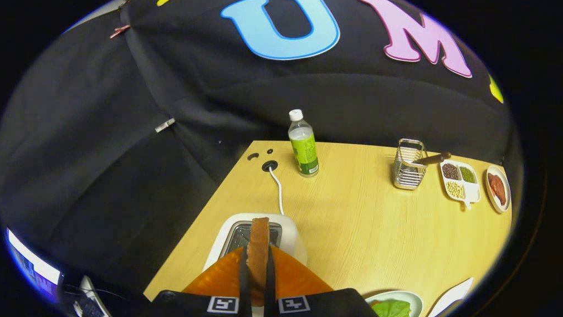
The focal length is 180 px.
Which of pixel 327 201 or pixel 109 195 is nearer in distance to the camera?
pixel 327 201

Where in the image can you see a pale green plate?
(413, 300)

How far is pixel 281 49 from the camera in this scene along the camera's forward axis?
0.452 m

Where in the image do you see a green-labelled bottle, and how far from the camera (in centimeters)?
(303,144), 45.2 centimeters

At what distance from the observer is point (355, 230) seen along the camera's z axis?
346 millimetres

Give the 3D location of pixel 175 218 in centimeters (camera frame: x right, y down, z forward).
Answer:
(-52.9, 33.9, 75.6)

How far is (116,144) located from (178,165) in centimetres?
35.1

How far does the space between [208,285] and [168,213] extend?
2.823 ft

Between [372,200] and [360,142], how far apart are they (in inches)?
11.01

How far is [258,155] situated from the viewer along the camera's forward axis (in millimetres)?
665

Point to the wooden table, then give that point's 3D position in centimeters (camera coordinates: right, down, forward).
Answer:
[360, 221], at (18.3, 15.5, 36.0)

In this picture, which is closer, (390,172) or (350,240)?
(350,240)

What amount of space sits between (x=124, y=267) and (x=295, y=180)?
921 mm

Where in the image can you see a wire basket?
[408, 165]

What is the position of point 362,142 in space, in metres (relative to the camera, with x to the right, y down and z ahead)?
(0.288, -0.072, 0.600)

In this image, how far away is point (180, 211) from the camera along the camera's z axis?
787 mm

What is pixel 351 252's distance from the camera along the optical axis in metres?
0.305

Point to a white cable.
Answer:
(279, 189)

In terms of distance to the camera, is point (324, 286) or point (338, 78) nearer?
point (324, 286)

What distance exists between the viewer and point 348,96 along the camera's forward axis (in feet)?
1.649

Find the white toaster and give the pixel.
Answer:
(288, 235)

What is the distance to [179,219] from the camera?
77.3 cm

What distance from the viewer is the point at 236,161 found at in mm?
906
